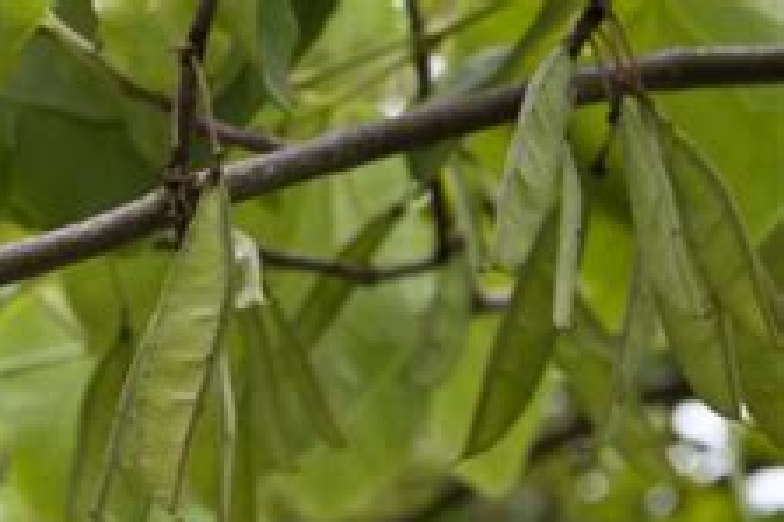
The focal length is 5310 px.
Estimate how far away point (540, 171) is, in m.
0.994
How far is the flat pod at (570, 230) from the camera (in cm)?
100.1
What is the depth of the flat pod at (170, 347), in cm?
96.2
